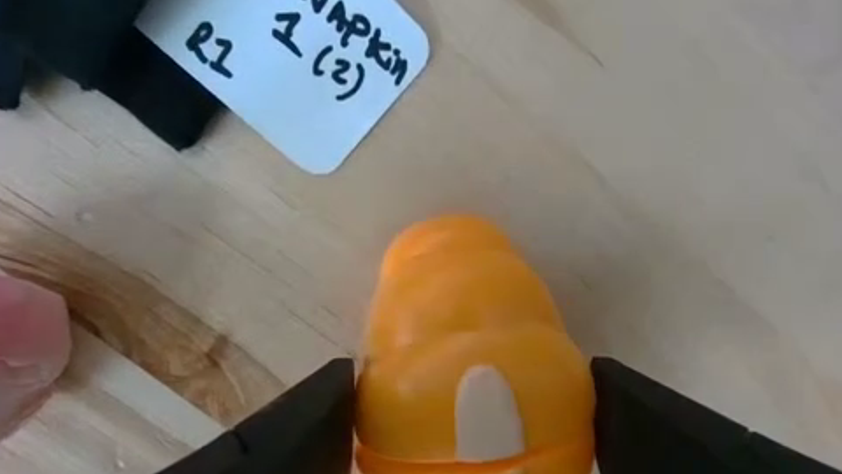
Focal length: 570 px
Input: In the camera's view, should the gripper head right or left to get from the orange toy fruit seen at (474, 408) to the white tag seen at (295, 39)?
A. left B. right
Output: A
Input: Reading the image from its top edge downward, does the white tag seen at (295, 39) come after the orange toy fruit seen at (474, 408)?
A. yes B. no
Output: B
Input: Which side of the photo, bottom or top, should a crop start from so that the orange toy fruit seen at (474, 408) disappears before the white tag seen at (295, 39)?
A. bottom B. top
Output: A
